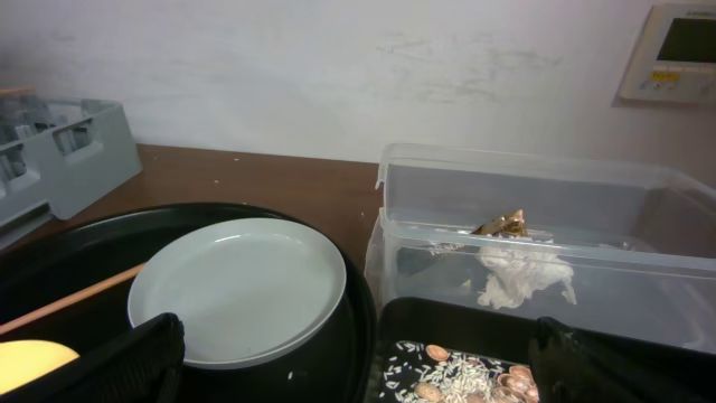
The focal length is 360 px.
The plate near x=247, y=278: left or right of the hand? left
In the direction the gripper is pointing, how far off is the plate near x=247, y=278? 8.4 in
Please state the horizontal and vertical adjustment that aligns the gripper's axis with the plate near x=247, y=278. left by 4.1 in and down by 5.6 in
